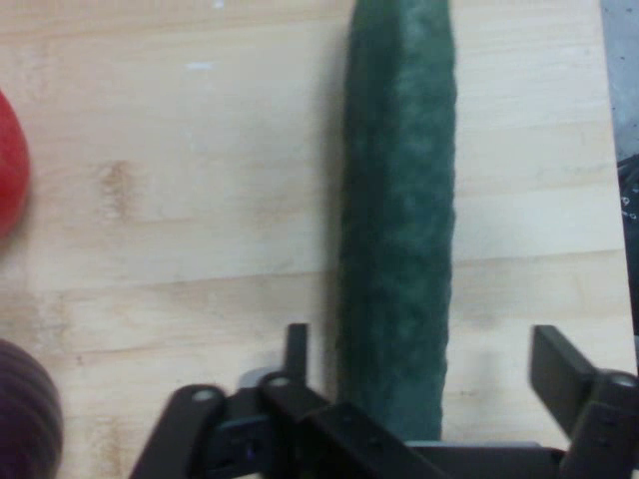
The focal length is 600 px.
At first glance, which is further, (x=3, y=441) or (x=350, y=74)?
(x=350, y=74)

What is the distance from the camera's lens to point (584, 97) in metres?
0.232

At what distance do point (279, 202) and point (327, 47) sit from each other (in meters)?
0.063

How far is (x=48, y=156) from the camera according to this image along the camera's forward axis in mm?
232

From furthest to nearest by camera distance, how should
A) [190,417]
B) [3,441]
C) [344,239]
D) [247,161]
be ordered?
[247,161] > [344,239] > [3,441] > [190,417]

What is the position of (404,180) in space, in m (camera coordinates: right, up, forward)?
(0.026, 0.018, 0.187)

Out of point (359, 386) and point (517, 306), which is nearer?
point (359, 386)

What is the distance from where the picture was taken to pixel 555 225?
22.9 centimetres

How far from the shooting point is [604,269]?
228 mm

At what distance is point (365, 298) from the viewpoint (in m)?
0.191

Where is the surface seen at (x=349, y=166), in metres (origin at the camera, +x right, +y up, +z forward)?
(0.010, 0.024, 0.202)

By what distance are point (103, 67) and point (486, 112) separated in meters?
0.148

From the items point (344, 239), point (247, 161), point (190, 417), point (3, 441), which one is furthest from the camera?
point (247, 161)

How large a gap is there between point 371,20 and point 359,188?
0.179 ft

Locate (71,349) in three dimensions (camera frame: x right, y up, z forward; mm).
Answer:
(-93, -42, 229)

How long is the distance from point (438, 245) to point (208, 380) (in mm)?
101

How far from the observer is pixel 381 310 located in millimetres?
187

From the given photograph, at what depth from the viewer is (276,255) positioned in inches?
9.04

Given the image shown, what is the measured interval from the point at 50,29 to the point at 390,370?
7.15 inches

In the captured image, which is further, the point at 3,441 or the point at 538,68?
the point at 538,68

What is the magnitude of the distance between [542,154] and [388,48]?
0.079 meters

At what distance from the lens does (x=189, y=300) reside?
229 mm

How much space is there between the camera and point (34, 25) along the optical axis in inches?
9.26
